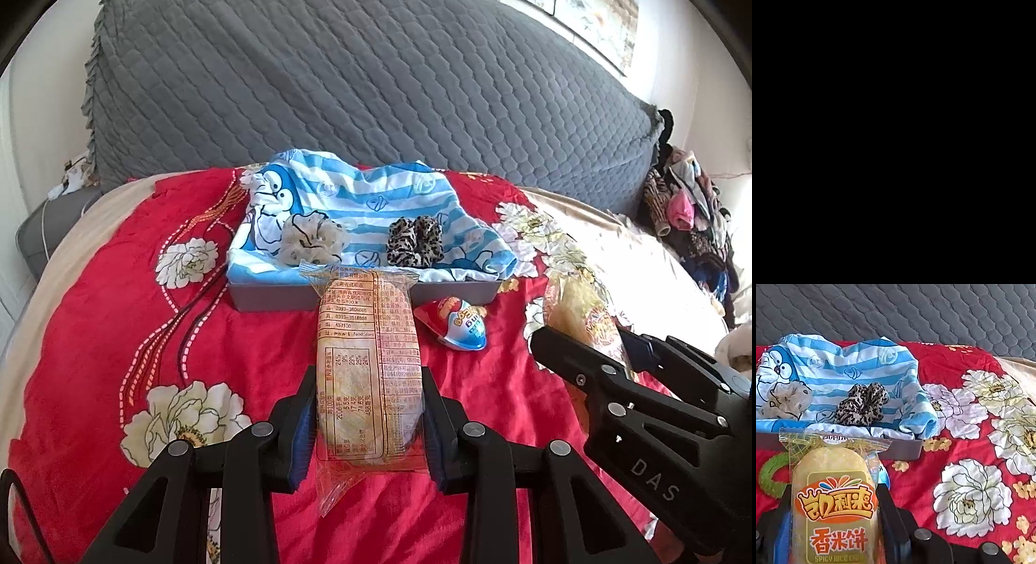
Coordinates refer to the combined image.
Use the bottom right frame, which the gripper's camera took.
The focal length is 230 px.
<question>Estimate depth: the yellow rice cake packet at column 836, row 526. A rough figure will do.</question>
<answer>approximately 9 centimeters</answer>
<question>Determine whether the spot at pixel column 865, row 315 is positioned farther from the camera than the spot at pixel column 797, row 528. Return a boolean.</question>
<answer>true</answer>
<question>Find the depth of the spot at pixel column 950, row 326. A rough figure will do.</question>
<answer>approximately 68 centimeters</answer>
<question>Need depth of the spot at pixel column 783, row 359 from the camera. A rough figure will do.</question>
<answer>approximately 43 centimeters</answer>
